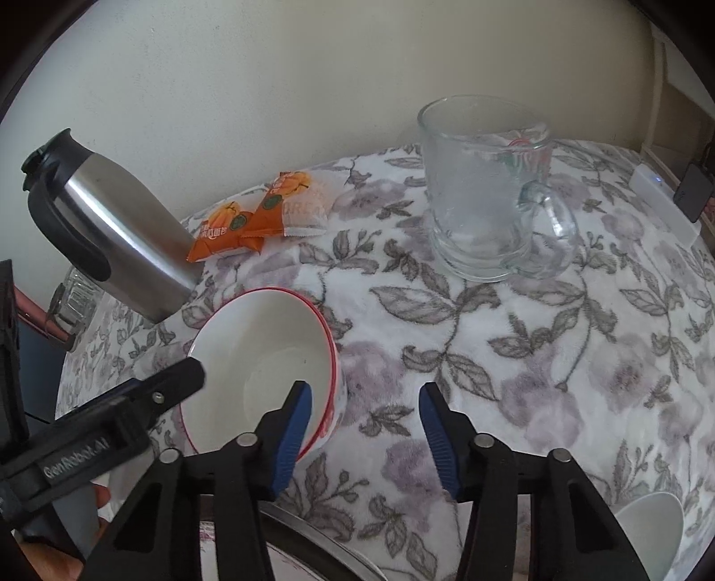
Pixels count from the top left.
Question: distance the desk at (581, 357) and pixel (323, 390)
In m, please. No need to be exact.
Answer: 0.18 metres

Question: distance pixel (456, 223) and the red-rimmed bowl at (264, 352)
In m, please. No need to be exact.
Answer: 0.17 metres

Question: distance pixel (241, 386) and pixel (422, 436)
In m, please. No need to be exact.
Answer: 0.15 metres

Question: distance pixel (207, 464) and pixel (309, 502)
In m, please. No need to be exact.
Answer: 0.12 metres

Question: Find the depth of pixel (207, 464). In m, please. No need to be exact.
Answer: 0.07 metres

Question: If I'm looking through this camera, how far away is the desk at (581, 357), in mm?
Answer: 143 millimetres

